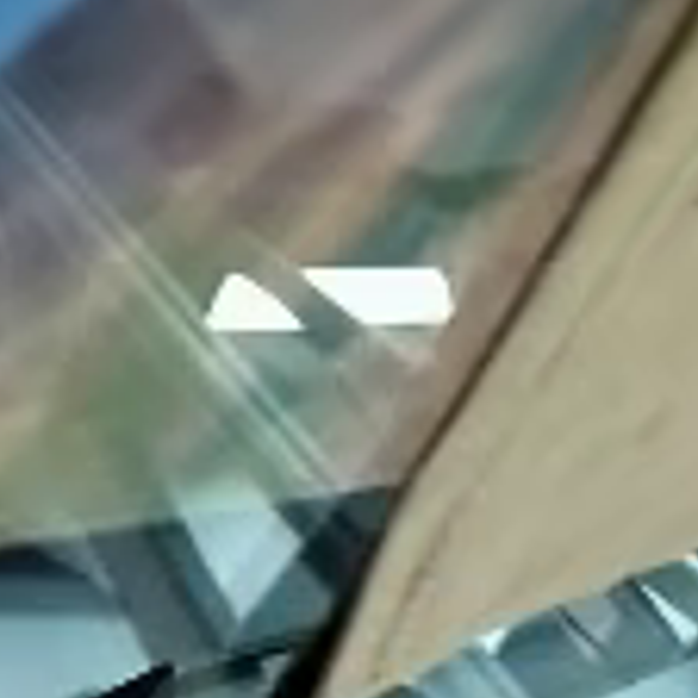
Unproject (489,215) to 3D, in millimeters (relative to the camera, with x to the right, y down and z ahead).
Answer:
(24, -23, 256)

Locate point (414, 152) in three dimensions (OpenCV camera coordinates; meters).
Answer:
(0.010, -0.030, 0.235)

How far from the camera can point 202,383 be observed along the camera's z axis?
0.244 m

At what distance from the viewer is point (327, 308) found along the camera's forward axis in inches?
9.79

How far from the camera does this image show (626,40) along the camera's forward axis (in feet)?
0.810

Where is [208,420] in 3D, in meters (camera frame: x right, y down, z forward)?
(-0.023, 0.012, 0.251)

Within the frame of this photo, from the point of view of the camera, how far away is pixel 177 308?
229 millimetres

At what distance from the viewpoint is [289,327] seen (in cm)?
24.6

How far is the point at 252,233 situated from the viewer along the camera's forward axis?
227mm

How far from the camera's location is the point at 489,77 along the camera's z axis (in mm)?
234

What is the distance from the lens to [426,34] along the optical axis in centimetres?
22.1

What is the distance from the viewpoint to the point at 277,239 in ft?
0.758
